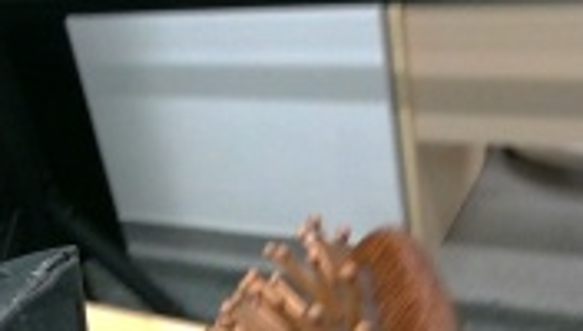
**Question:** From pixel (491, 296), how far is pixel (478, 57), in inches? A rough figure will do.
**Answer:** 20 in

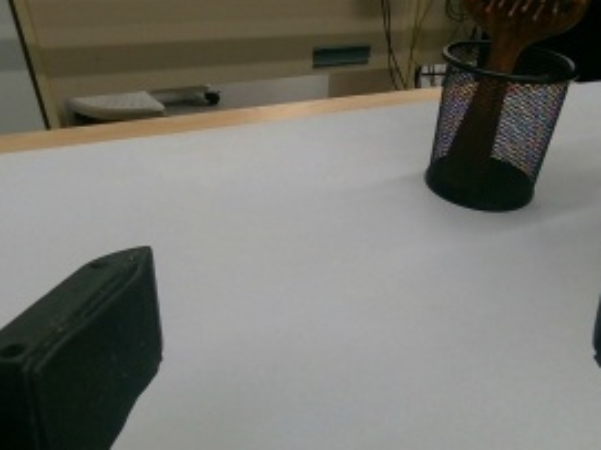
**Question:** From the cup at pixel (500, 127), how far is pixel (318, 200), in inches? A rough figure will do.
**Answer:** 5 in

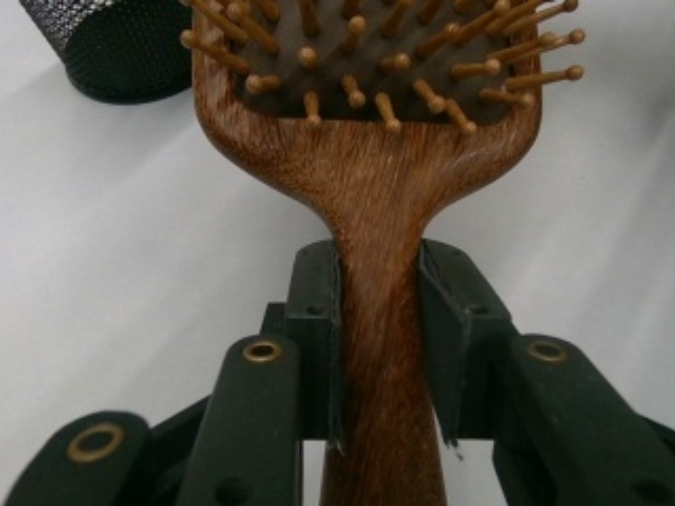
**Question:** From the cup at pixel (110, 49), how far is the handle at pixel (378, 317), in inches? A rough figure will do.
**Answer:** 7 in

